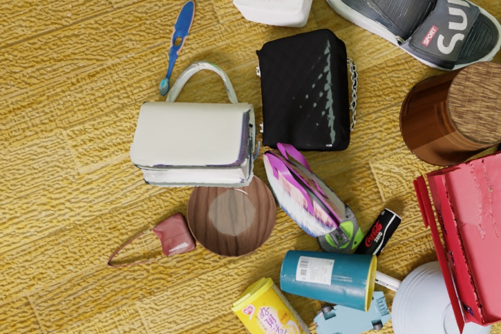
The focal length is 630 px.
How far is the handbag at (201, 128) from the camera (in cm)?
83.7
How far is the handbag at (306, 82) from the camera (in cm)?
86.3
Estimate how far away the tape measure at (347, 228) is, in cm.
89.0
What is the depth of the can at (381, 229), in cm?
90.1
